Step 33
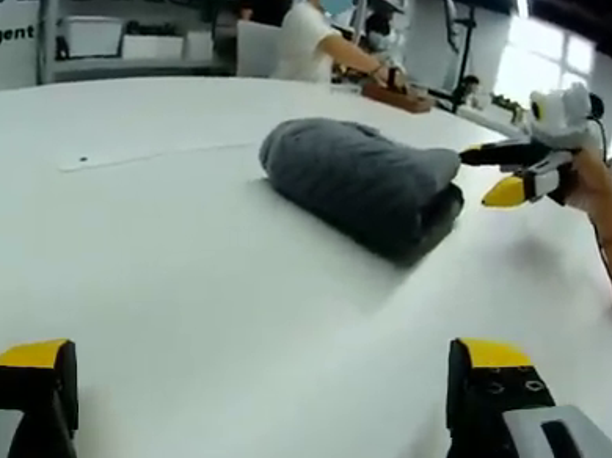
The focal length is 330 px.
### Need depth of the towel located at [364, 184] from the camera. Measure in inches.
Estimated at 10.3 inches.

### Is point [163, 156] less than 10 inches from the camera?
Nope.

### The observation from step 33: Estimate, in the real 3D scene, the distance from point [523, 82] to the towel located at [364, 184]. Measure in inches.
Just about 214.3 inches.

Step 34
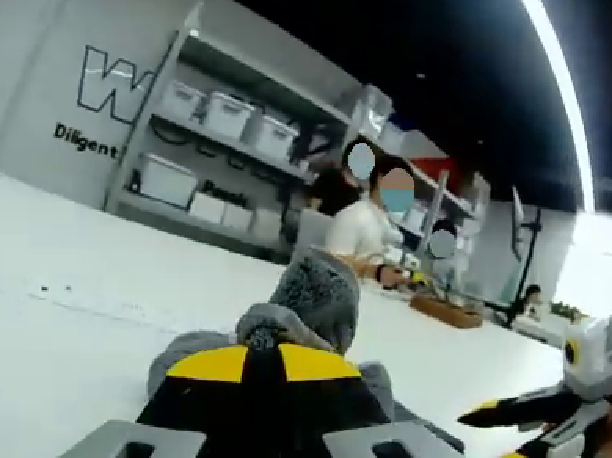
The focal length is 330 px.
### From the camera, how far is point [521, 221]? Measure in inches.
Maybe 68.8 inches.

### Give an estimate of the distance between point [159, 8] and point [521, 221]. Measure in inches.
Roughly 120.0 inches.

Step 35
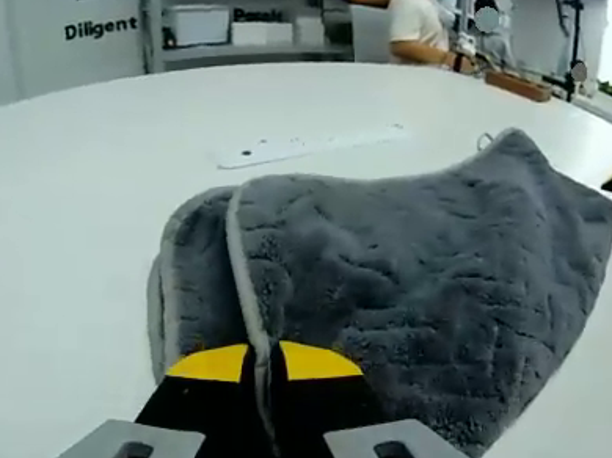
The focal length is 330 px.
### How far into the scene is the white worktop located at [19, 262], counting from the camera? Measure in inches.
The white worktop located at [19, 262] sits about 6.1 inches away.

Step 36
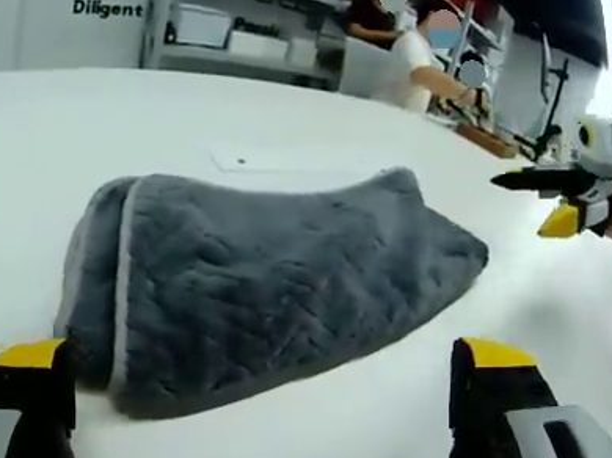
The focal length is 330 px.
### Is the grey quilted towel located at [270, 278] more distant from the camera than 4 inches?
Yep.

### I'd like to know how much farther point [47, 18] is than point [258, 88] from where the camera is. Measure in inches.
Around 21.2 inches deeper.

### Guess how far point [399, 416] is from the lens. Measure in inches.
It's 6.9 inches away.

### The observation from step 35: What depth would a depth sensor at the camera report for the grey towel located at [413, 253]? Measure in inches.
6.5 inches from the camera.

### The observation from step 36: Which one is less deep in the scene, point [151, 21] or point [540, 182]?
Should be point [540, 182].

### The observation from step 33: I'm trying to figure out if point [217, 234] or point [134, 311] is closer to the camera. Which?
Should be point [134, 311].

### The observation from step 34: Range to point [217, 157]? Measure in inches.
It's roughly 103.8 inches from the lens.

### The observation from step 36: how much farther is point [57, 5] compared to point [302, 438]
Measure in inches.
It's 48.1 inches deeper.

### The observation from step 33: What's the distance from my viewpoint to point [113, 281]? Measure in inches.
Its depth is about 6.9 inches.

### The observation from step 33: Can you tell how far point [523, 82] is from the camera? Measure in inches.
Somewhere near 156.0 inches.

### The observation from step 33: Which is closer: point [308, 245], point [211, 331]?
Point [211, 331] is the nearer one.

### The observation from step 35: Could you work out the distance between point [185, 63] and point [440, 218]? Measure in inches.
The distance is about 94.2 inches.

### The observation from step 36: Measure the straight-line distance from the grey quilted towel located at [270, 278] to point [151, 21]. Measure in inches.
They're about 95.4 inches apart.

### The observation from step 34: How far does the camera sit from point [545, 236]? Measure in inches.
It's about 172.9 inches away.

